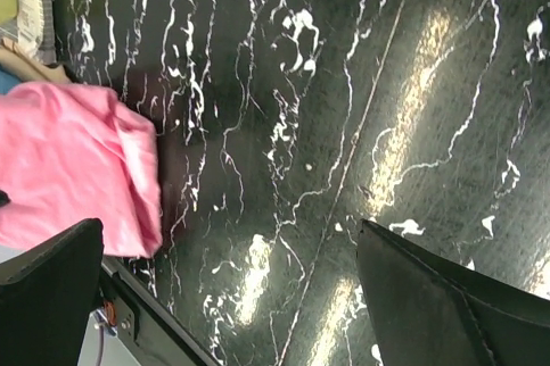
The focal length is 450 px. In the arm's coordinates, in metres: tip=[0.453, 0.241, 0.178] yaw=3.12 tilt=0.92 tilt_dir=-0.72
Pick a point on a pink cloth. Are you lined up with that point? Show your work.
Pink cloth: at (71, 155)
Going straight down, the gripper lands at: (430, 137)
Offset right in the image ~ -0.360 m
Offset up in the image ~ -0.074 m
Image right, in the arm's axes = (cos(yaw), sin(yaw)) = (cos(3.12), sin(3.12)) = (-1.000, 0.022)
Image up, in the arm's axes = (-sin(yaw), cos(yaw)) = (-0.022, -1.000)
Move = offset right * image right + offset up * image up = -0.360 * (-1.000, 0.022) + (-0.074) * (-0.022, -1.000) = (0.362, 0.066) m
New position = tip + move = (0.453, 0.241) + (0.362, 0.066) = (0.815, 0.307) m
Length of the move = sqrt(0.362**2 + 0.066**2) = 0.368 m
Lined up (within 0.02 m)? 0.368 >= 0.02, so no
